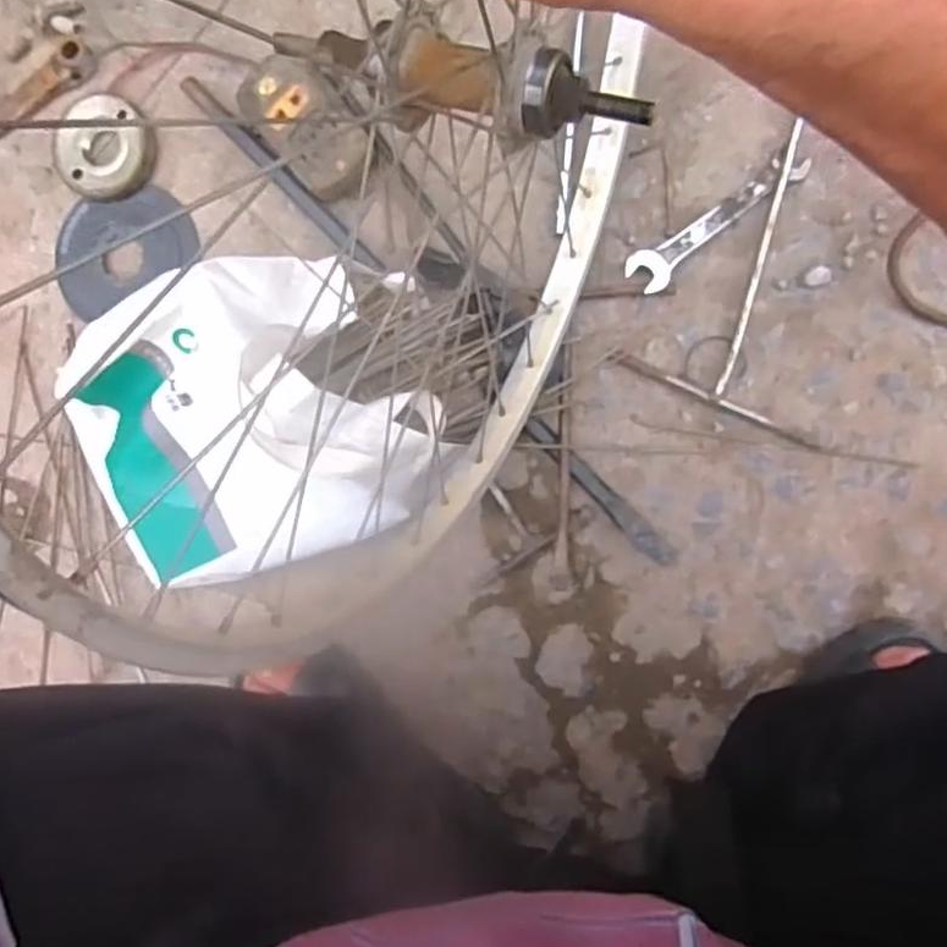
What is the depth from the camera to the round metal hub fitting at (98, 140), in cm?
66.1
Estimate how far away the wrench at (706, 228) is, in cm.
59.9
